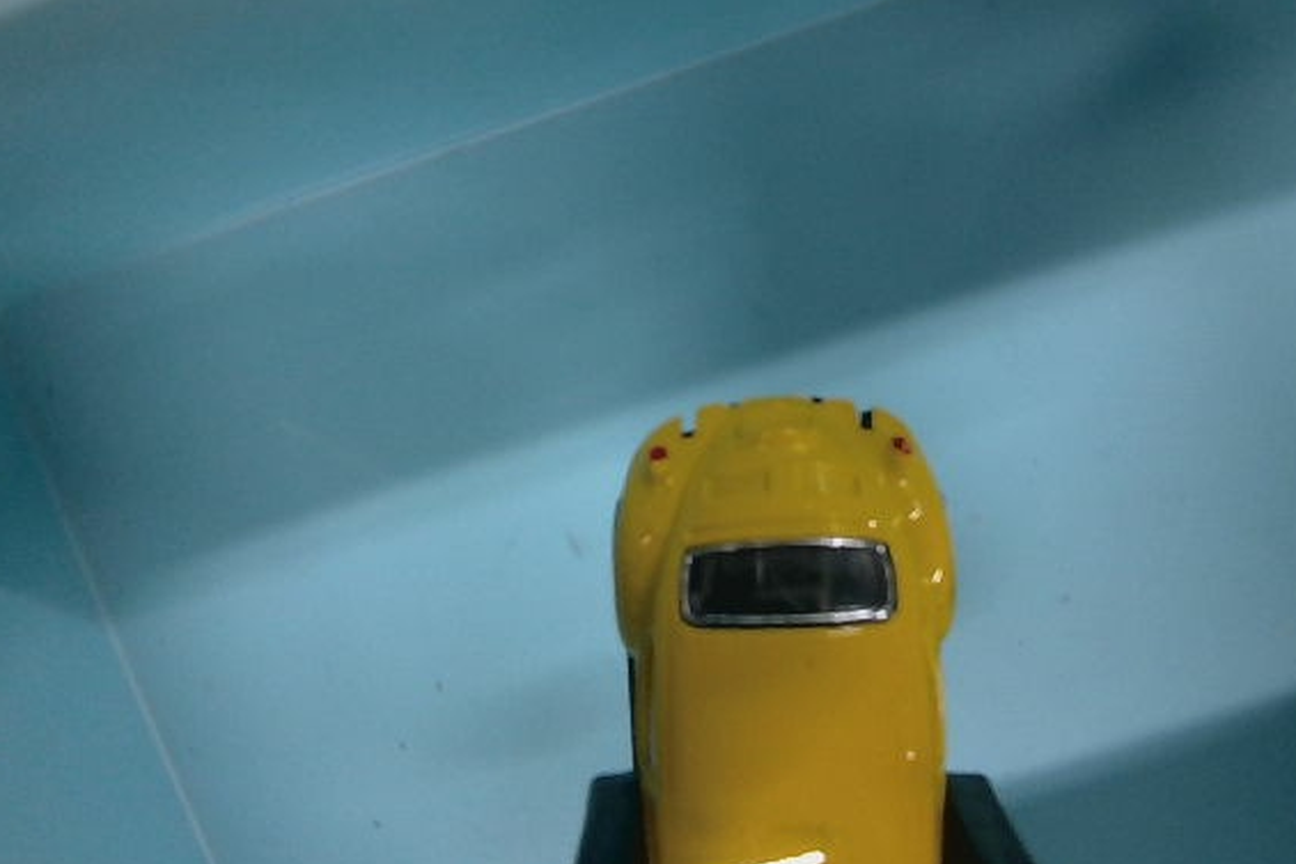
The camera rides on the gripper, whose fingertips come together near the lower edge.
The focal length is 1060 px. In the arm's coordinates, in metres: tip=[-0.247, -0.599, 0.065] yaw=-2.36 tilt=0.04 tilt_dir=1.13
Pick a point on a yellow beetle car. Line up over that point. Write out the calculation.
Yellow beetle car: pixel (785, 578)
Going straight down, the gripper lands at: (792, 844)
Offset right in the picture: about -0.001 m
Offset up in the picture: about 0.046 m
Picture right, in the arm's axes = (cos(yaw), sin(yaw)) = (cos(-2.36), sin(-2.36)) = (-0.710, -0.704)
Picture up, in the arm's axes = (-sin(yaw), cos(yaw)) = (0.704, -0.710)
Move = offset right * picture right + offset up * picture up = -0.001 * (-0.710, -0.704) + 0.046 * (0.704, -0.710) = (0.033, -0.032) m
Target = tip + move = (-0.247, -0.599) + (0.033, -0.032) = (-0.214, -0.631) m
Length of the move = sqrt(0.033^2 + (-0.032)^2) = 0.046 m
Lined up to begin with (within 0.02 m)? 0.046 >= 0.02, so no
